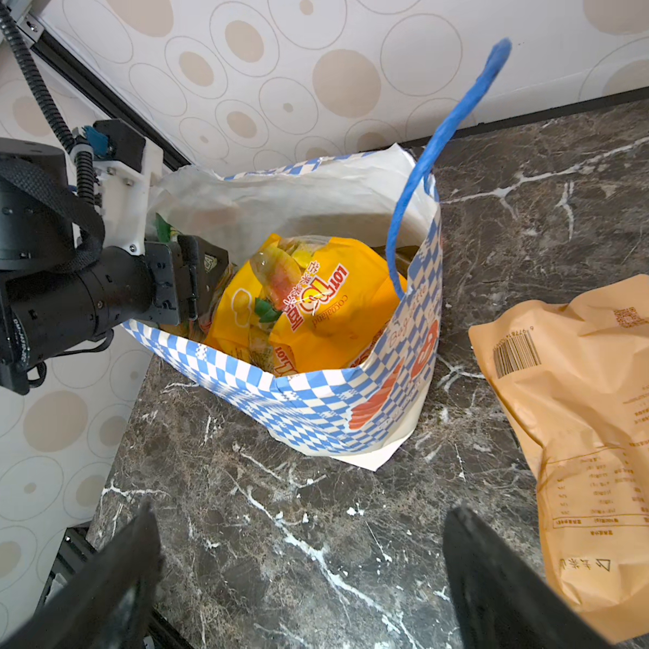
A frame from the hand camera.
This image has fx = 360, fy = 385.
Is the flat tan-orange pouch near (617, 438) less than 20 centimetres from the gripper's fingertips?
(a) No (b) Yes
a

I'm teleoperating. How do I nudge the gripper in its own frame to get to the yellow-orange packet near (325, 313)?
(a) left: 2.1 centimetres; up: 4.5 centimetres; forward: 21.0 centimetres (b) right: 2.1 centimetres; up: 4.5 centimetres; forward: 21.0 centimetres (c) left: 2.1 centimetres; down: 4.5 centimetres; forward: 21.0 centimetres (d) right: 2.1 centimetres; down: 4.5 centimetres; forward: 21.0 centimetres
d

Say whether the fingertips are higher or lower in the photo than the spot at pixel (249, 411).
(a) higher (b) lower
b

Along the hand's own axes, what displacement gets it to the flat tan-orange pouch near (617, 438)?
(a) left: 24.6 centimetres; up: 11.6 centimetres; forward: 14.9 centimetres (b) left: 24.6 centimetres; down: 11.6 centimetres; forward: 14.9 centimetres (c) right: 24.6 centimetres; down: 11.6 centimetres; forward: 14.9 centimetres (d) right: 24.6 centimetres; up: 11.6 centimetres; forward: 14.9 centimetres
c

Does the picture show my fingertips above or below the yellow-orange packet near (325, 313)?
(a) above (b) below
b

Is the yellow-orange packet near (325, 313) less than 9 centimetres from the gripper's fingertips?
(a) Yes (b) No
b

